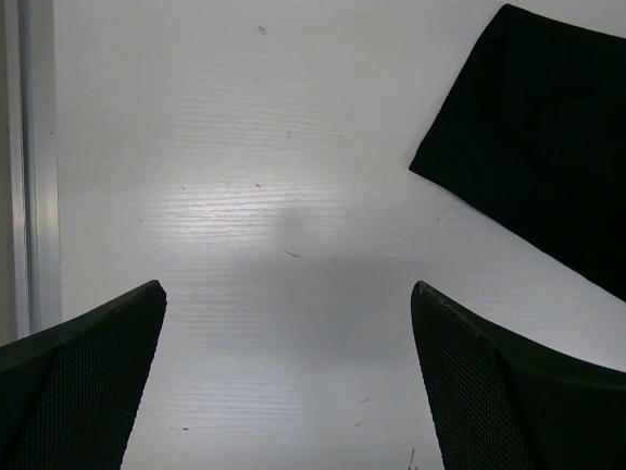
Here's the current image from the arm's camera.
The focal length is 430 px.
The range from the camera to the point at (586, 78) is 32.5 cm.
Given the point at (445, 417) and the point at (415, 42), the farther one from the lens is the point at (415, 42).
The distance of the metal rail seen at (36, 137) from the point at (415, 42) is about 29.5 cm.
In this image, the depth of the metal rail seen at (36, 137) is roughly 31.3 cm.
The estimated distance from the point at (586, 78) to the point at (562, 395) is 34.4 cm.
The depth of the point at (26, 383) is 7.3 cm.
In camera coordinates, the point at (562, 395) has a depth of 6.2 cm.
